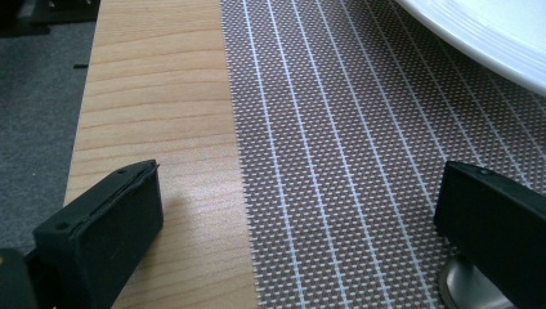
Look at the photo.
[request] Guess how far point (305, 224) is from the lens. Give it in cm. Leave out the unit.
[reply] 9.5
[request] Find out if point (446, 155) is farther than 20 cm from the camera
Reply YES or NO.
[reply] NO.
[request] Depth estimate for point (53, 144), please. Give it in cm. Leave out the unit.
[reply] 85.4
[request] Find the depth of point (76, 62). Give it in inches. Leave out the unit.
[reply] 39.8
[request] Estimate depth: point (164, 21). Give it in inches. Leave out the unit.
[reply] 5.5
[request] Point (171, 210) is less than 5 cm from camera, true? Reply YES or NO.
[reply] NO.
